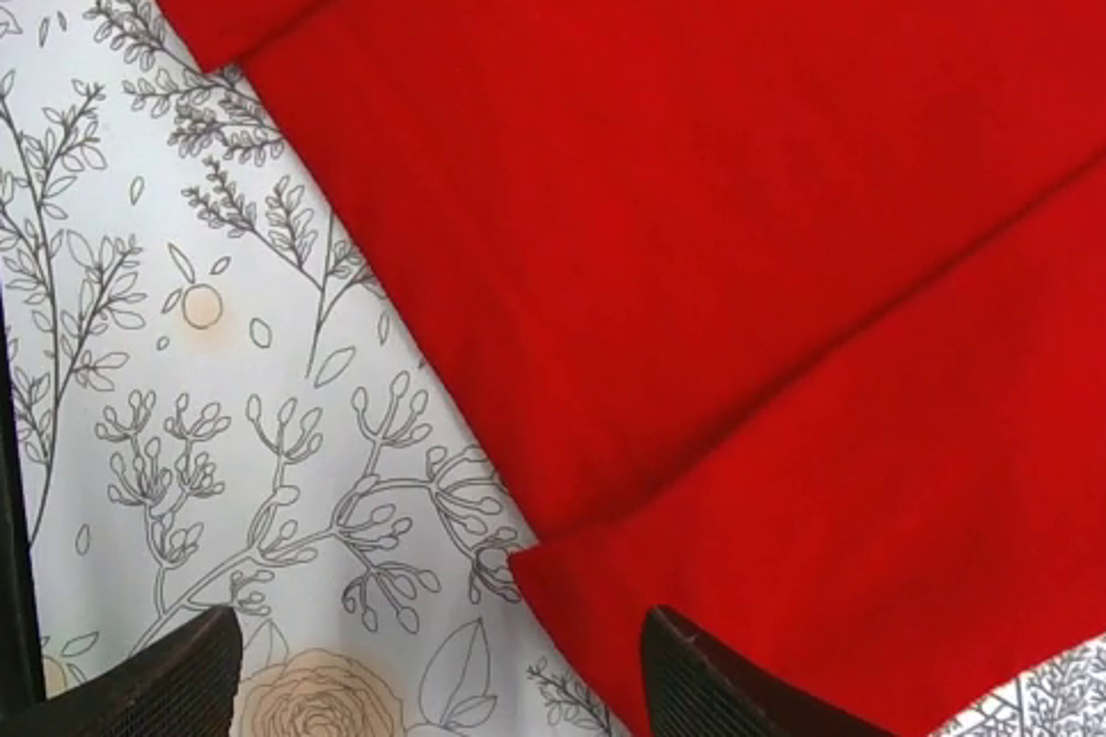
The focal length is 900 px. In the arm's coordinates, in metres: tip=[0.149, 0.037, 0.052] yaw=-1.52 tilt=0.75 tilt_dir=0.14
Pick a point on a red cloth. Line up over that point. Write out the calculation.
Red cloth: pixel (772, 243)
Where the gripper would land: (456, 569)
Error right in the image: about 0.062 m
Error up in the image: about 0.066 m
Image right, in the arm's axes = (cos(yaw), sin(yaw)) = (cos(-1.52), sin(-1.52)) = (0.051, -0.999)
Image up, in the arm's axes = (-sin(yaw), cos(yaw)) = (0.999, 0.051)
Move = error right * image right + error up * image up = 0.062 * (0.051, -0.999) + 0.066 * (0.999, 0.051) = (0.069, -0.059) m
Goal = tip + move = (0.149, 0.037) + (0.069, -0.059) = (0.218, -0.022) m
Distance to move = sqrt(0.069^2 + (-0.059)^2) = 0.091 m
Lined up before moving (within 0.02 m)? 0.091 >= 0.02, so no
